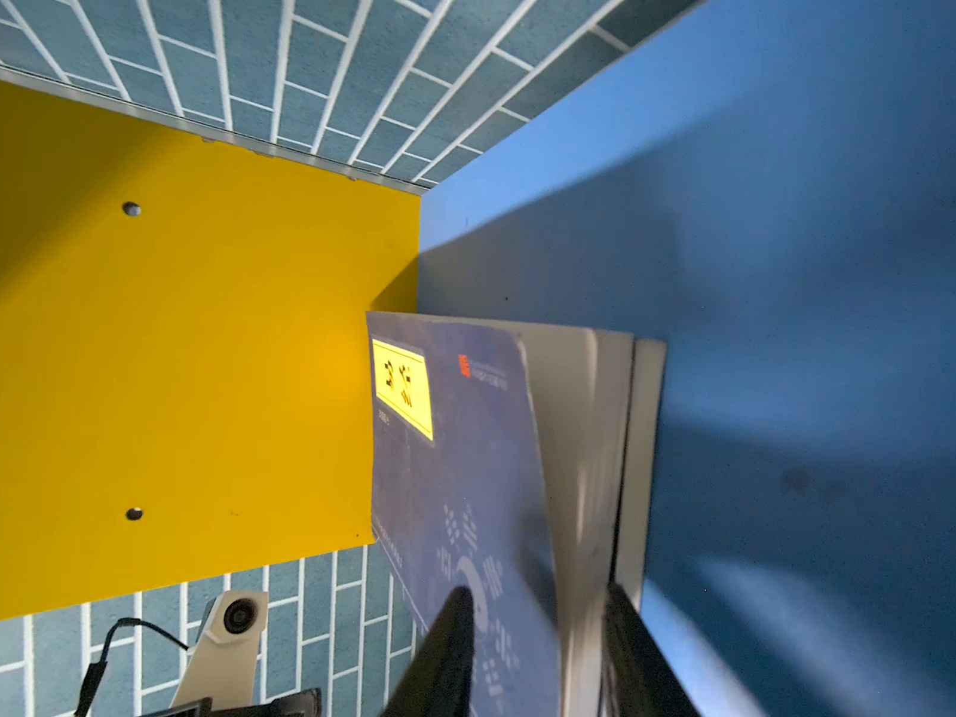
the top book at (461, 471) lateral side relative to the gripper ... left
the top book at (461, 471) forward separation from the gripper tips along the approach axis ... 2.9 cm
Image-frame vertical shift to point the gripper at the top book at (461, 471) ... up
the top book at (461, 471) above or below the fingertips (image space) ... above
